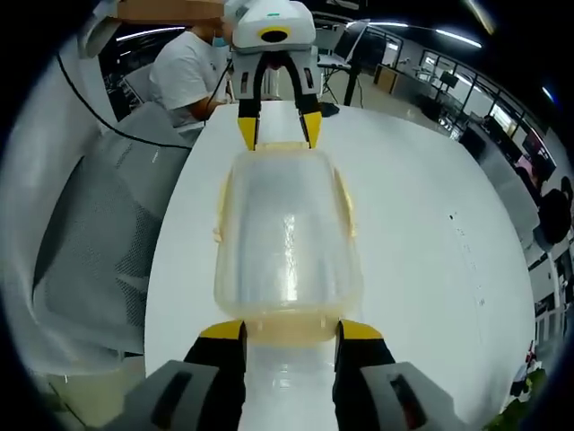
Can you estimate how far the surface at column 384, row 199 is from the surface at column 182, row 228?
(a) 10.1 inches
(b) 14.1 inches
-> (b) 14.1 inches
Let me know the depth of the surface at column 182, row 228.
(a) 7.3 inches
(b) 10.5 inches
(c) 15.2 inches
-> (b) 10.5 inches
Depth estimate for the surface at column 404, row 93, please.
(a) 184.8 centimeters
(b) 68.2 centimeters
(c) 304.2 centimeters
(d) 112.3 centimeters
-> (c) 304.2 centimeters
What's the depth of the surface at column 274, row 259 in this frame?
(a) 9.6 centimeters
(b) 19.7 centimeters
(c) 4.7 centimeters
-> (b) 19.7 centimeters
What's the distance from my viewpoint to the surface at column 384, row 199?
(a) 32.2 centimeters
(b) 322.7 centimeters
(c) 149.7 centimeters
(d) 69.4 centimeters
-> (a) 32.2 centimeters
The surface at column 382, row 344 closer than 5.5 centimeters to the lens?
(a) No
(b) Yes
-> (a) No
